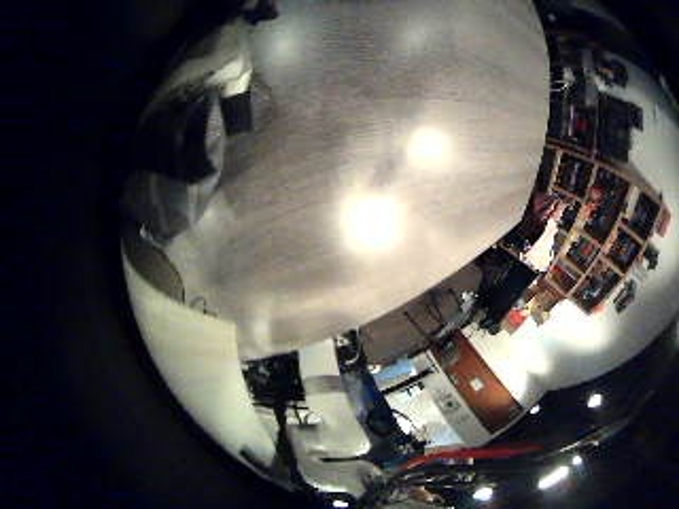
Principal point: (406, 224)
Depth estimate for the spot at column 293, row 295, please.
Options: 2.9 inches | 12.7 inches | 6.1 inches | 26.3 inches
6.1 inches
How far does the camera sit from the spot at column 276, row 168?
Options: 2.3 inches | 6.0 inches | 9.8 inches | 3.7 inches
3.7 inches
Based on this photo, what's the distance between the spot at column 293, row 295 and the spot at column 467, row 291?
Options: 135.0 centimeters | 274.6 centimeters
274.6 centimeters
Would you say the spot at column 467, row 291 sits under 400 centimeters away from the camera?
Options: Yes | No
Yes
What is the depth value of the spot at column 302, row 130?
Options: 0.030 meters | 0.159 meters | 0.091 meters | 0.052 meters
0.091 meters
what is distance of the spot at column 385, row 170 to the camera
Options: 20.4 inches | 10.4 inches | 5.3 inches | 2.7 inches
5.3 inches
